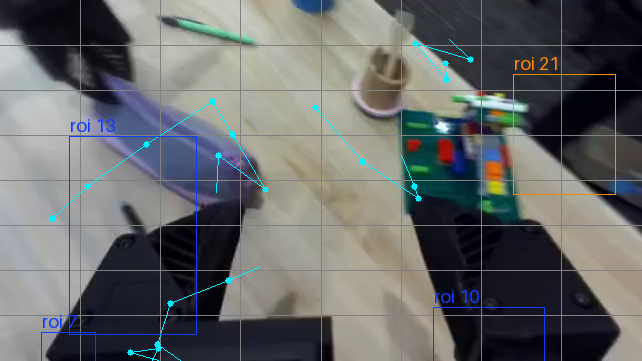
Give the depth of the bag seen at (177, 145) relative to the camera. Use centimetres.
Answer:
38.2 cm.
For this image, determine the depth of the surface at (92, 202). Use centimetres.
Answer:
43.4 cm.
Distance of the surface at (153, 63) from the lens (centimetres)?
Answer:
52.2 cm.
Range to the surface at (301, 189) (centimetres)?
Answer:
47.3 cm.
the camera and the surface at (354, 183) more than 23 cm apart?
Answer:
Yes.
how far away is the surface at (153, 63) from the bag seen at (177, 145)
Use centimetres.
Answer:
21.0 cm.
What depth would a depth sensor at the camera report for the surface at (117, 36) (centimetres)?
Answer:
38.9 cm.
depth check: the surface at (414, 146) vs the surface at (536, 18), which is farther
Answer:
The surface at (536, 18).
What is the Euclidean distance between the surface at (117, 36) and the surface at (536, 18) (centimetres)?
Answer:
218.2 cm.
